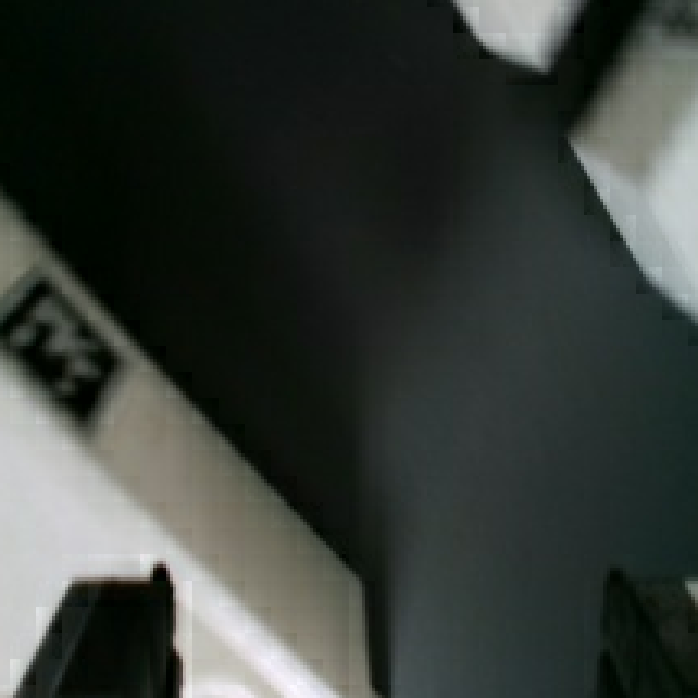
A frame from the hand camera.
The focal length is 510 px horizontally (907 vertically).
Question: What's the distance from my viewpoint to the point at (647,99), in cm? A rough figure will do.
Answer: 11 centimetres.

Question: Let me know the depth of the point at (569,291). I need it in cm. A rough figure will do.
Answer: 13 centimetres.

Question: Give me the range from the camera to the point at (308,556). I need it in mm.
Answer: 137 millimetres.

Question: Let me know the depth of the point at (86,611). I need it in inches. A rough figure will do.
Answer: 3 inches.

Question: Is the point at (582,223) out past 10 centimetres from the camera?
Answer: Yep.

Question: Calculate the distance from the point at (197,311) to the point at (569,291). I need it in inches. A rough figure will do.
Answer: 4 inches.

